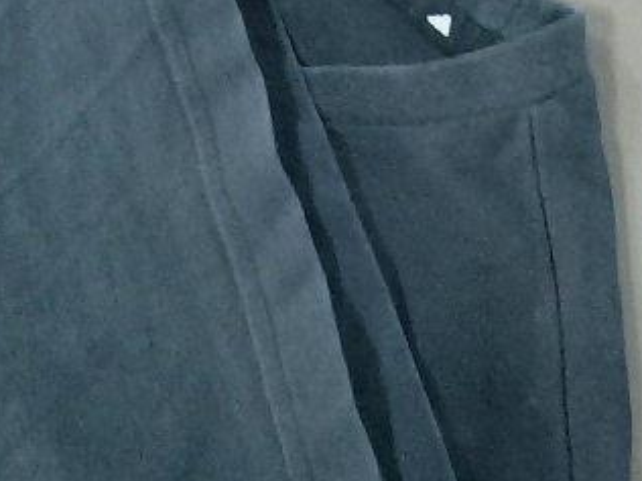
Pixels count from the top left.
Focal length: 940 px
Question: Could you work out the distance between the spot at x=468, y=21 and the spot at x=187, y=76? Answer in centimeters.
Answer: 7.7

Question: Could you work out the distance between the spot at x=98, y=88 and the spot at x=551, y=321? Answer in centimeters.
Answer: 14.2

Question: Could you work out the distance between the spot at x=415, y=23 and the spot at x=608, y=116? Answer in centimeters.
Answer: 5.7

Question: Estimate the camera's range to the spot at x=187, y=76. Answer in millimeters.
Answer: 258

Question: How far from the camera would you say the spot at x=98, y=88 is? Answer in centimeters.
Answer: 26.9

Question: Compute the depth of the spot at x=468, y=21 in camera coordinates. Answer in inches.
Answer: 9.7

